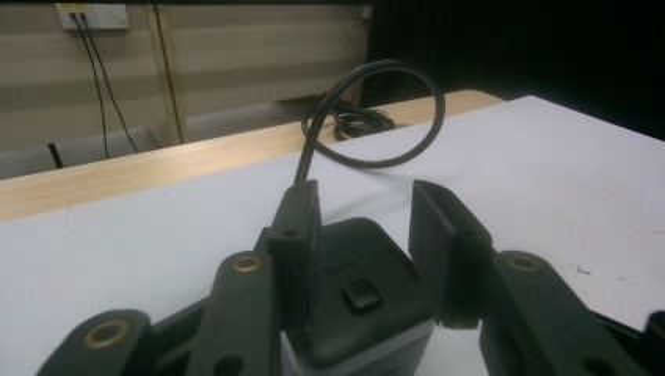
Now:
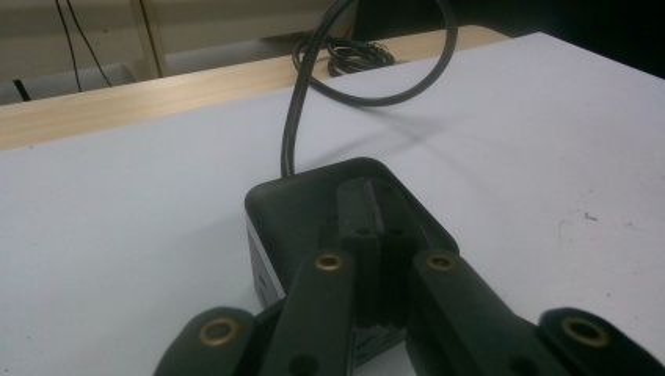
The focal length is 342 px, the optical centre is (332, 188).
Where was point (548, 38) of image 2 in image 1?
[539, 100]
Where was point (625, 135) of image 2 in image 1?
[615, 191]
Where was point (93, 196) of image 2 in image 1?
[119, 253]
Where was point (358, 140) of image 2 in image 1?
[359, 199]
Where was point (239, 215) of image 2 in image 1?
hidden
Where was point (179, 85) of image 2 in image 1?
[199, 150]
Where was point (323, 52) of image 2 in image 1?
[330, 118]
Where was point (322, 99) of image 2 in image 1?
[327, 162]
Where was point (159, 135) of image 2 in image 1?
[179, 197]
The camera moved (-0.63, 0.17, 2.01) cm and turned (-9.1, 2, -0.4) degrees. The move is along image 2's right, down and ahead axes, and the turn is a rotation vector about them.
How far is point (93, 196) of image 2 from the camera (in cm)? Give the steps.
Same point in image 1: (119, 253)
Lens distortion: small
Without the rotation = (119, 253) rotated by (9.1, -2, 0.4) degrees = (106, 197)
Parallax in x = 106 − 93 = 13 px
Pixels from centre = 106 − 332 = -226 px
Depth = (focal length × move right − pixels from centre × move ahead) ÷ parallax = (342 × (-0.63) − (-226) × 2.01) ÷ 13 = (-215.46 − (-454.26)) ÷ 13 = 238.8 ÷ 13 = 18.4 cm
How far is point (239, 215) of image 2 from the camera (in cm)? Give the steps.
Same point in image 1: hidden, so can't triangulate
Estimated depth ≈ 18.7 cm
